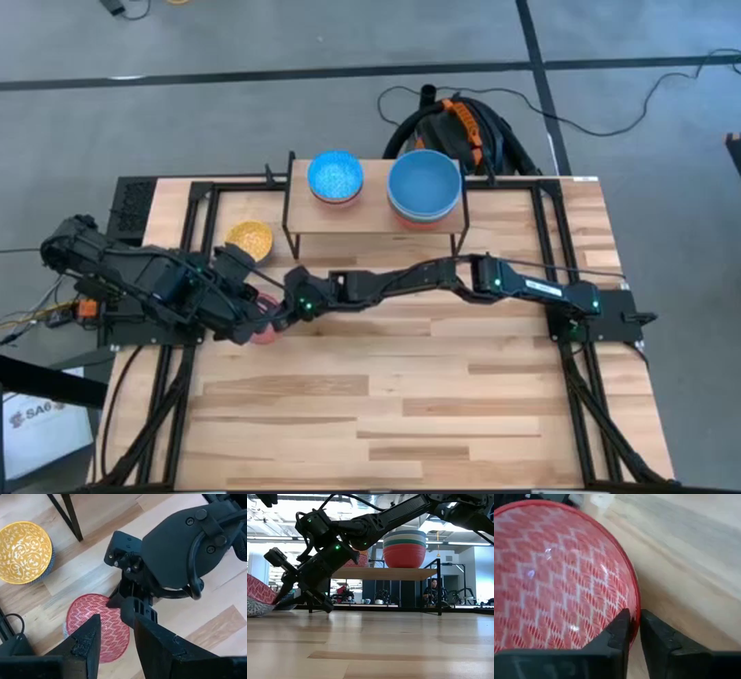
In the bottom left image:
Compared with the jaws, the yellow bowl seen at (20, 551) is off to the left.
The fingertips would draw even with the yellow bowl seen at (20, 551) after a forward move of 28 cm.
